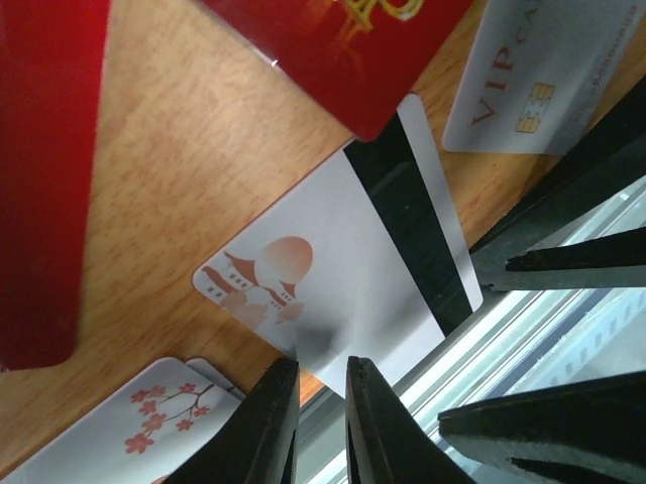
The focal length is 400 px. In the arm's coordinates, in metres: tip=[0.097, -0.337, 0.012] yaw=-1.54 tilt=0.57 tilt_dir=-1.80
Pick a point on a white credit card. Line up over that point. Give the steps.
White credit card: at (543, 57)
Where the gripper would land: (312, 364)
Offset right in the picture ≈ 0.057 m
Offset up in the picture ≈ 0.066 m
Picture right, in the arm's axes = (cos(yaw), sin(yaw)) = (cos(-1.54), sin(-1.54)) = (0.031, -1.000)
Picture up, in the arm's axes = (-sin(yaw), cos(yaw)) = (1.000, 0.031)
Move = offset right × picture right + offset up × picture up = 0.057 × (0.031, -1.000) + 0.066 × (1.000, 0.031) = (0.068, -0.055) m
New position = tip + move = (0.097, -0.337) + (0.068, -0.055) = (0.165, -0.392) m
Distance to move = √(0.068² + (-0.055)²) = 0.087 m
Lined up before the move (within 0.02 m)? 0.087 ≥ 0.02, so no
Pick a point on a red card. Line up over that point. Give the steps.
Red card: at (357, 54)
Where the gripper would land: (312, 364)
Offset right in the picture ≈ 0.008 m
Offset up in the picture ≈ 0.071 m
Picture right, in the arm's axes = (cos(yaw), sin(yaw)) = (cos(-1.54), sin(-1.54)) = (0.031, -1.000)
Picture up, in the arm's axes = (-sin(yaw), cos(yaw)) = (1.000, 0.031)
Move = offset right × picture right + offset up × picture up = 0.008 × (0.031, -1.000) + 0.071 × (1.000, 0.031) = (0.071, -0.006) m
New position = tip + move = (0.097, -0.337) + (0.071, -0.006) = (0.168, -0.343) m
Distance to move = √(0.071² + (-0.006)²) = 0.071 m
Lined up before the move (within 0.02 m)? 0.071 ≥ 0.02, so no
